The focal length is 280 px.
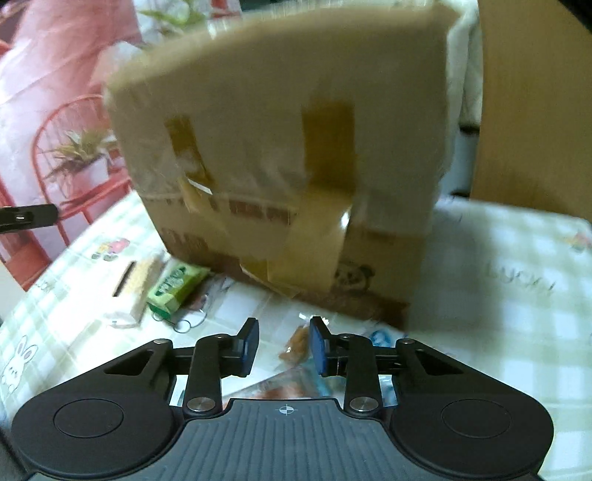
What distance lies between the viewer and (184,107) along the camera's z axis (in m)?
0.165

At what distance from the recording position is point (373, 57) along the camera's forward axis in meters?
0.099

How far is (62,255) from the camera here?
44.1 centimetres

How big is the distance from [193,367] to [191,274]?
0.779 feet

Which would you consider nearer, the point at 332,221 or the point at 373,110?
the point at 373,110

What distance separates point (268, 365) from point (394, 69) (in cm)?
22.9

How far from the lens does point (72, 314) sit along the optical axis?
12.24 inches

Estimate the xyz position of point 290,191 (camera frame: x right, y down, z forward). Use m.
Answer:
(0.001, -0.044, 0.179)

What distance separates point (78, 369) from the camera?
24.4 centimetres

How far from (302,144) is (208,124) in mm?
70

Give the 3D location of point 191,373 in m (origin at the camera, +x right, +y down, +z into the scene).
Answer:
(-0.027, 0.032, 0.070)

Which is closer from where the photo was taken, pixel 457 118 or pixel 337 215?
pixel 337 215

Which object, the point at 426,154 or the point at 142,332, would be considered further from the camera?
the point at 142,332

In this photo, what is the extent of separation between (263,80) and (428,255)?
248 mm

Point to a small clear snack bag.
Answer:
[296, 342]

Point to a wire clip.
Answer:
[185, 325]

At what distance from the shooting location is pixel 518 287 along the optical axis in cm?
22.3

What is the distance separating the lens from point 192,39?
0.422ft

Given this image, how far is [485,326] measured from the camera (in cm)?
20.5
